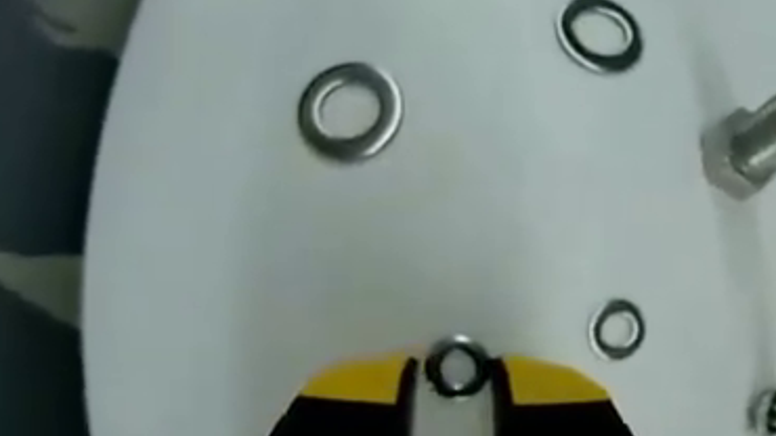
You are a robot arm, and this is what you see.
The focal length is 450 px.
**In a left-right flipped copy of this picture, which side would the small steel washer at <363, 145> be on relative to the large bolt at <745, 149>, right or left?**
Right

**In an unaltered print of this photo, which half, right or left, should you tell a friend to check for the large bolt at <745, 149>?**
Right

